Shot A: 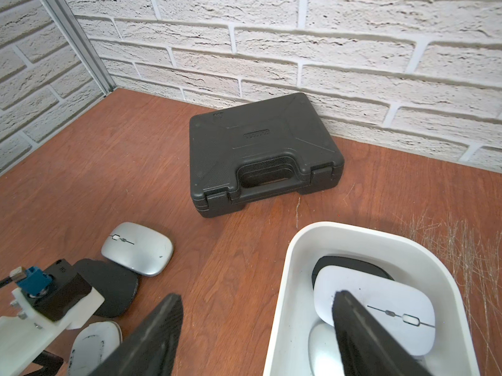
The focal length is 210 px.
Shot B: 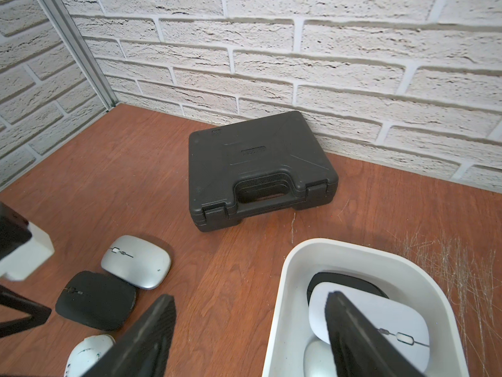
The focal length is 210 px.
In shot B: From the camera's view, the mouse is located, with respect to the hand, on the left.
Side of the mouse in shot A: left.
